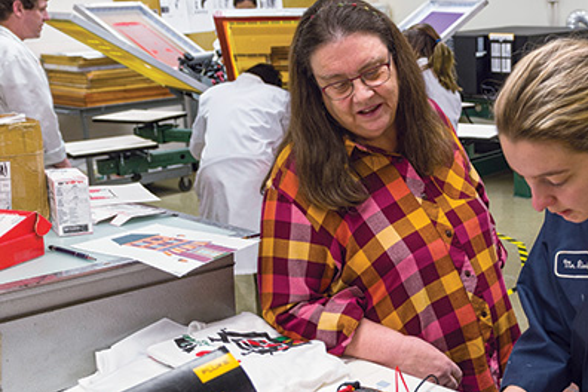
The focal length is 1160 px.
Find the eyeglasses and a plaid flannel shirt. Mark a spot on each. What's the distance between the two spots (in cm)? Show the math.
Eyeglasses: at (364, 77), depth ~ 212.7 cm
Plaid flannel shirt: at (392, 263), depth ~ 216.3 cm
Offset across the image ~ 34.6 cm
Depth offset = 216.3 - 212.7 = 3.6 cm
Straight-line distance = sqrt(offset across the image**2 + depth offset**2) = sqrt(34.6**2 + 3.6**2) = 34.8 cm
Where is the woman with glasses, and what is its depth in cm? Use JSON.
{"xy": [380, 213], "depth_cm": 217.4}
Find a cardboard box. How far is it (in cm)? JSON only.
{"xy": [69, 201], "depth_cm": 229.0}
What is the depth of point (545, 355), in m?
1.89
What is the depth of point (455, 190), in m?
2.28
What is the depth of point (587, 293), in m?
1.83
